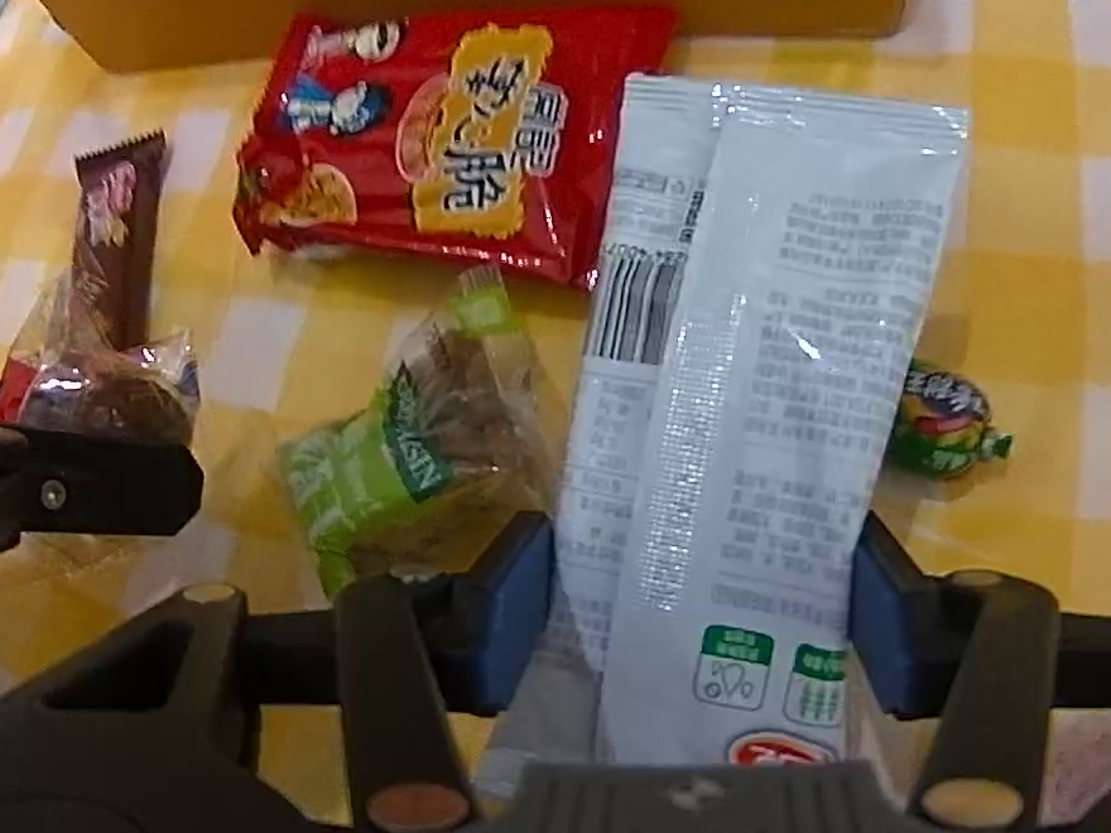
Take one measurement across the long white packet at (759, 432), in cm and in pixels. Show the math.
Actual size ≈ 4.6 cm
Edges: (580, 403), (883, 452)
Size in the image = √((883 − 580)² + (452 − 403)²) = 307 px
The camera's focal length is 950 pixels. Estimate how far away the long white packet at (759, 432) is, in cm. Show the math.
Distance = focal length × actual size / size in the image = 950 × 4.6 / 307 = 14.2 cm
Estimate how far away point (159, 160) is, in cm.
27.3
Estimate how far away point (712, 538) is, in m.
0.132
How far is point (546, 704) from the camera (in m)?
0.133
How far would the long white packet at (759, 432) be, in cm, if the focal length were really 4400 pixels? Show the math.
Distance = focal length × actual size / size in the image = 4400 × 4.6 / 307 = 65.9 cm
